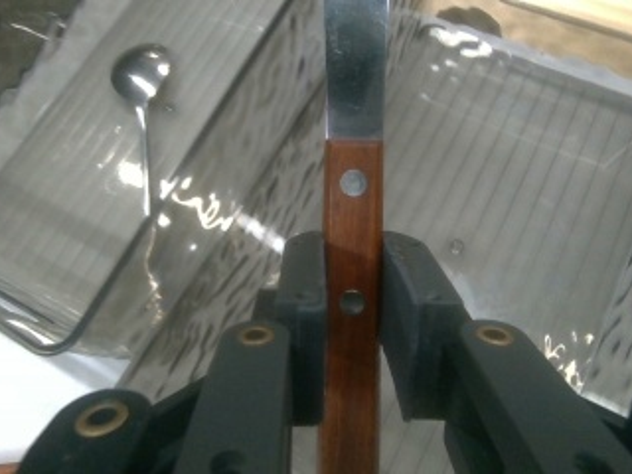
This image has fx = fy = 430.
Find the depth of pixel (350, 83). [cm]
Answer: about 7.8 centimetres
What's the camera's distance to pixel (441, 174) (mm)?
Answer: about 228 millimetres
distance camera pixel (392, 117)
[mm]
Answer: about 242 millimetres
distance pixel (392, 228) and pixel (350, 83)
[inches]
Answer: about 5.8 inches
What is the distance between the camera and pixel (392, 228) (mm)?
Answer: about 220 millimetres
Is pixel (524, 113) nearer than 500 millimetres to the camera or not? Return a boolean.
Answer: true
